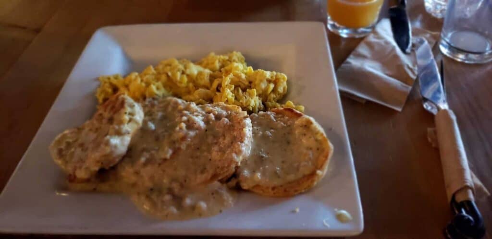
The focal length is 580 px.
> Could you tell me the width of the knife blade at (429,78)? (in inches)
roughly 0.8 in
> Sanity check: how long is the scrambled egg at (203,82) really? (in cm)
roughly 17.9 cm
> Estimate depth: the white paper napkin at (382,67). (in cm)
roughly 58.9 cm
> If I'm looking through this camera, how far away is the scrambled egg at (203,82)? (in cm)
roughly 55.1 cm
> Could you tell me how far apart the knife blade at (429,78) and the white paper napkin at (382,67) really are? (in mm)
roughly 51 mm
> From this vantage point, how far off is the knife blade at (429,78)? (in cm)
roughly 56.1 cm
